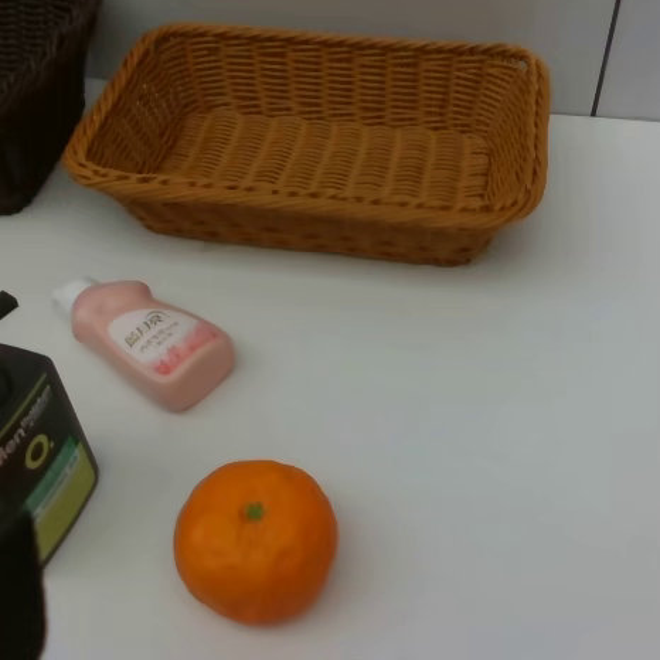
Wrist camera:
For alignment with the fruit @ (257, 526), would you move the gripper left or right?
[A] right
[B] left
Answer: B
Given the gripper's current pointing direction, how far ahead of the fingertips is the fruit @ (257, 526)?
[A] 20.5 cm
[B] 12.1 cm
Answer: A
